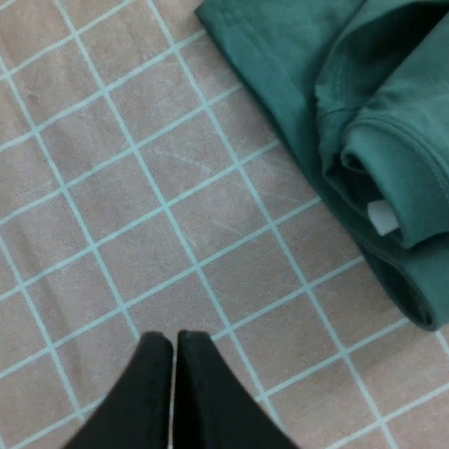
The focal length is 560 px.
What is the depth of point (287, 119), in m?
0.312
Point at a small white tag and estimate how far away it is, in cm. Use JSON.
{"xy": [383, 217], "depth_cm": 26.7}
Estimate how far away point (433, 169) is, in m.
0.240
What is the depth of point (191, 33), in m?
0.332
